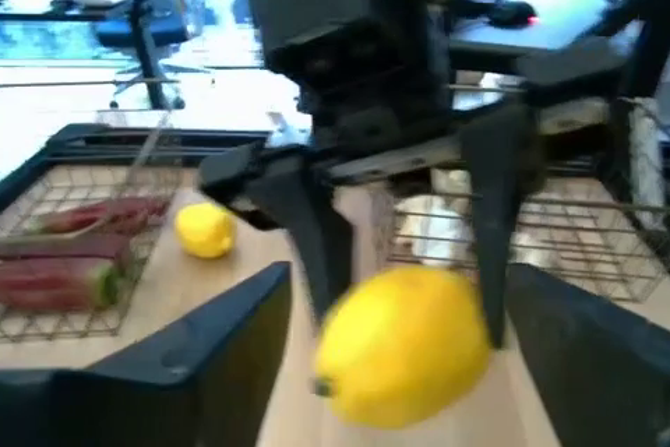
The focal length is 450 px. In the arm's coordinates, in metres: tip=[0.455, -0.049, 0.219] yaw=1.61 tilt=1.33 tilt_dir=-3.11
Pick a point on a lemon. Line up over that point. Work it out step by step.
Lemon: pixel (405, 345)
Spot straight below the gripper: (395, 410)
Error right in the image ≈ 0.004 m
Error up in the image ≈ 0.013 m
Image right, in the arm's axes = (cos(yaw), sin(yaw)) = (cos(1.61), sin(1.61)) = (-0.039, 0.999)
Image up, in the arm's axes = (-sin(yaw), cos(yaw)) = (-0.999, -0.039)
Move = error right × image right + error up × image up = 0.004 × (-0.039, 0.999) + 0.013 × (-0.999, -0.039) = (-0.013, 0.003) m
New position = tip + move = (0.455, -0.049) + (-0.013, 0.003) = (0.442, -0.046) m
Length of the move = √((-0.013)² + 0.003²) = 0.013 m
Lined up to begin with (within 0.02 m)? 0.013 < 0.02, so yes
